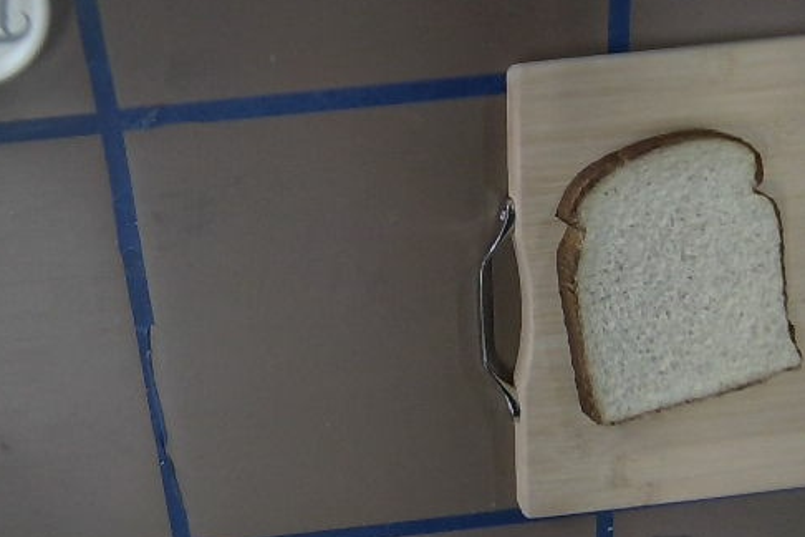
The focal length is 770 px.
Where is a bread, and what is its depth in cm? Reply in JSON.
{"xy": [671, 247], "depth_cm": 37.1}
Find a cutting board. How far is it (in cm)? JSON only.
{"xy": [789, 430], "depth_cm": 40.9}
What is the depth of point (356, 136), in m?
0.361
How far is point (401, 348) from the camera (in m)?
0.397
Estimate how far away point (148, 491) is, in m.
0.415
